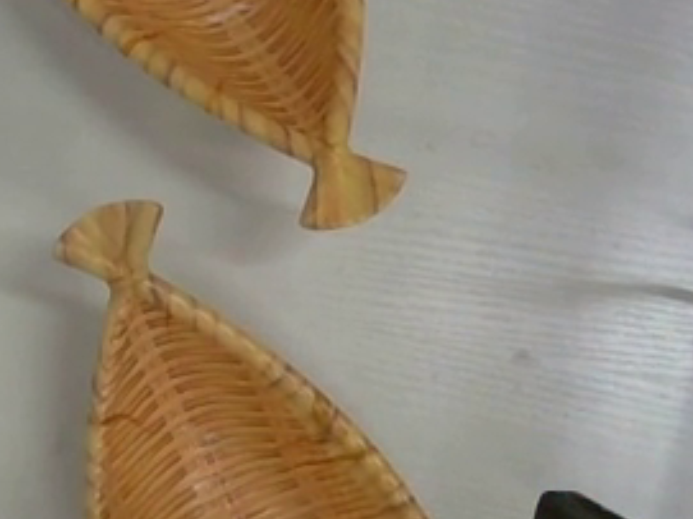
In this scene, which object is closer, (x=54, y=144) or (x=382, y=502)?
(x=382, y=502)

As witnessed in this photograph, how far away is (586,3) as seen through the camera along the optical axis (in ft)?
1.166

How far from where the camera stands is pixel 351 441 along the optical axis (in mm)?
289

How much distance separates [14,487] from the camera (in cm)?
30.7

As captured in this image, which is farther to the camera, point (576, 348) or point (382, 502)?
point (576, 348)

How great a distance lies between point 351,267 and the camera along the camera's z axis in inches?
13.09

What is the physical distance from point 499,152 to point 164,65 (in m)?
0.117

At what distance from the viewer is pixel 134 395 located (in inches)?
11.11

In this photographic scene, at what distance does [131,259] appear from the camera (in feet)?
0.880

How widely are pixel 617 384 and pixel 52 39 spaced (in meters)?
0.218

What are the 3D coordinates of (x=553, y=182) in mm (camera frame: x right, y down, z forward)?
(69, -25, 347)

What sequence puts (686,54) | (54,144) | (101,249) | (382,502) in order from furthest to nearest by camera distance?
(686,54), (54,144), (382,502), (101,249)

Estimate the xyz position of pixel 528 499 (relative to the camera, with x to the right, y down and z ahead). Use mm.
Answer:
(61, 81, 333)

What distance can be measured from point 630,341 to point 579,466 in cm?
4.6

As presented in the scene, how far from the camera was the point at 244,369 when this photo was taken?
11.23 inches

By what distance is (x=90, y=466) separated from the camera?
0.893 ft

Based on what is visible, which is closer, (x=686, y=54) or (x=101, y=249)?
(x=101, y=249)

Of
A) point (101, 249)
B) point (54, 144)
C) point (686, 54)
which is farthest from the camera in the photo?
point (686, 54)

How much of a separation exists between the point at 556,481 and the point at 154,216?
16.4 cm

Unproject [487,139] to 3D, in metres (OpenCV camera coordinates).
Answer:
(0.046, -0.039, 0.345)

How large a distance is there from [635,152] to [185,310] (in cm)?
16.9

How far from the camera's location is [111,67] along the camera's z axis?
32.8cm

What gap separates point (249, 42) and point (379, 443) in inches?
5.26
